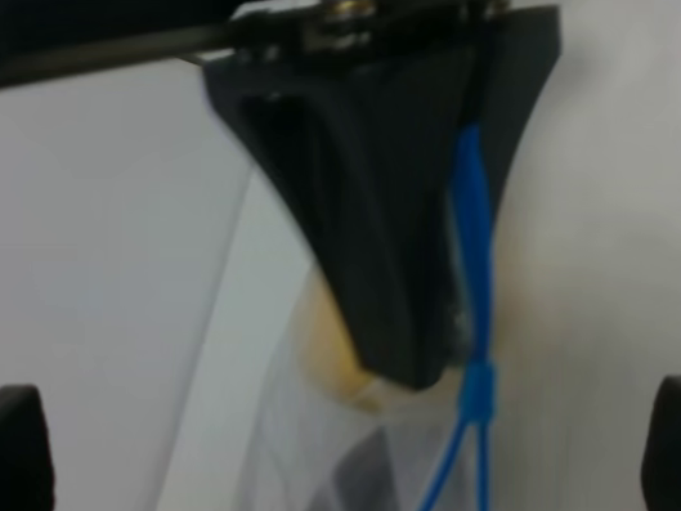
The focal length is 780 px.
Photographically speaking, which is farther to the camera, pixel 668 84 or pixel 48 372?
pixel 48 372

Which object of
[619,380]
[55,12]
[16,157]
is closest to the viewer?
[55,12]

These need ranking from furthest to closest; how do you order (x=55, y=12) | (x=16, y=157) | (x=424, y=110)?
1. (x=16, y=157)
2. (x=424, y=110)
3. (x=55, y=12)

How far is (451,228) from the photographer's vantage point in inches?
6.02

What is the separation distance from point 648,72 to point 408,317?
0.599ft

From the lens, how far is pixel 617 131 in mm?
296

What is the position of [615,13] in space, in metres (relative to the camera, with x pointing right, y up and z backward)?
(0.107, 0.094, -0.306)

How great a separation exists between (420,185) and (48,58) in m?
0.067

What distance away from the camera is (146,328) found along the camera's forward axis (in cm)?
55.1

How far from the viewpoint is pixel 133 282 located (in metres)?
0.538

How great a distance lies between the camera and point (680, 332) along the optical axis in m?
0.262

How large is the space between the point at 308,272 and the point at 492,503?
188 mm

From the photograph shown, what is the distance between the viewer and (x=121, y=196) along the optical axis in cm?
52.0

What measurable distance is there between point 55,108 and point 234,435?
0.237m

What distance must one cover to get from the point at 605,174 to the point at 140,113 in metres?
0.324

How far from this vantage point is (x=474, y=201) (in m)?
0.150

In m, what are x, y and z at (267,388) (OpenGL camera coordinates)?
(-0.045, -0.082, -0.483)

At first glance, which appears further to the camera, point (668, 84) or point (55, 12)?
point (668, 84)

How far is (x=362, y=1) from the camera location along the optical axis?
125mm

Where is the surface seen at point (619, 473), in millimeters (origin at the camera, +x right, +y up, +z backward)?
(96, -74, -272)

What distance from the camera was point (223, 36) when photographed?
0.430ft

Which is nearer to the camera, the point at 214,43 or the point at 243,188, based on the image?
the point at 214,43

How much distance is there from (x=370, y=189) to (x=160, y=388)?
462 millimetres
